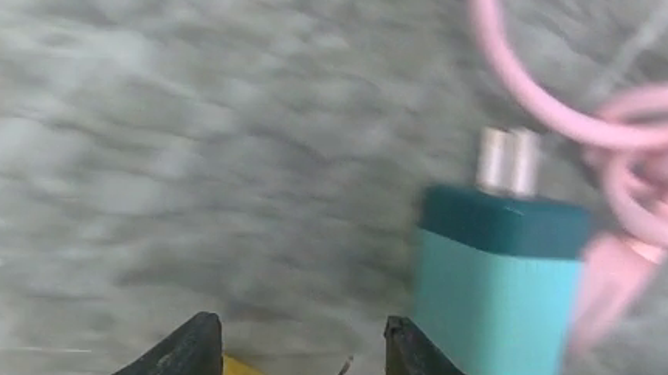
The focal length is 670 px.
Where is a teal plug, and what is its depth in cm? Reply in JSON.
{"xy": [504, 239], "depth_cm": 15.7}
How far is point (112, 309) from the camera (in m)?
0.16
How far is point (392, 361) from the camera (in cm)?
11.7
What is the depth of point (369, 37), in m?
0.17
